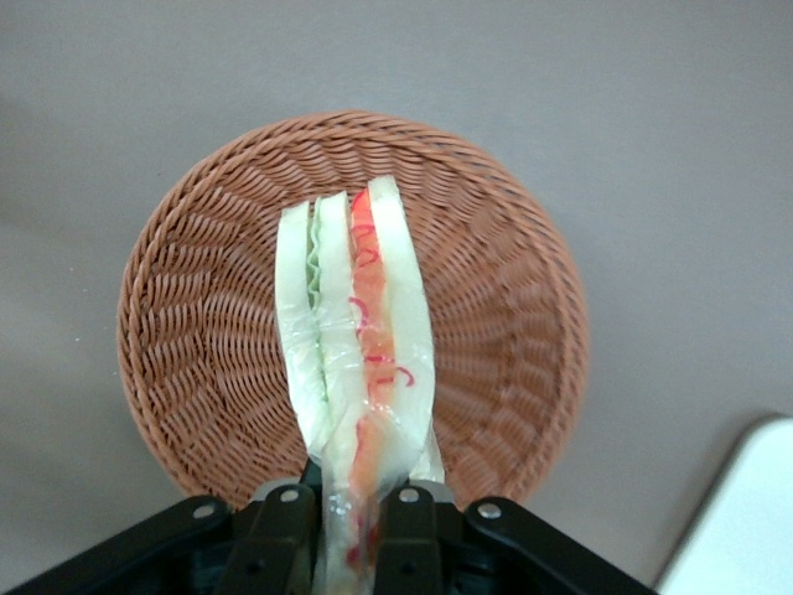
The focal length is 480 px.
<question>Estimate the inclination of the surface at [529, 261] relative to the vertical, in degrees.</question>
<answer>24°</answer>
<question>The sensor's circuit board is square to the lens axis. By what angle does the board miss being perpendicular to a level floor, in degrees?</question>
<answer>79°</answer>
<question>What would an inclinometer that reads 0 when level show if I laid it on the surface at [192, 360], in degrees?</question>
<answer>60°</answer>
